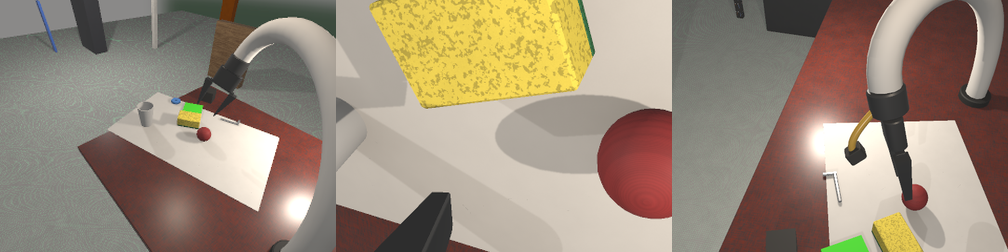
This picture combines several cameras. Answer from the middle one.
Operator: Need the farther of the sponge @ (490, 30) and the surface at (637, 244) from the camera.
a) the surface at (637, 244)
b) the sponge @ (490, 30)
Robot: a
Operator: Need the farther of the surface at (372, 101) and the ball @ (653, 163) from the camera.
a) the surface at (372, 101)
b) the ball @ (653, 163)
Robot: a
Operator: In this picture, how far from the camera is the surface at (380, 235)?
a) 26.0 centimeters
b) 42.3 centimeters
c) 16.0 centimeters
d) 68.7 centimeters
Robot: b
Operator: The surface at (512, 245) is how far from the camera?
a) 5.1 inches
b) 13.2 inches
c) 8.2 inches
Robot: b
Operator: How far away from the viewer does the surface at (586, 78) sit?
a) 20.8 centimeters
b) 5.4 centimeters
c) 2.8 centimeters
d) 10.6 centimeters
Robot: a
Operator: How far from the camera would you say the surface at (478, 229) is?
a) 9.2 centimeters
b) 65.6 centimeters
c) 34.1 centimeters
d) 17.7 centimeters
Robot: c
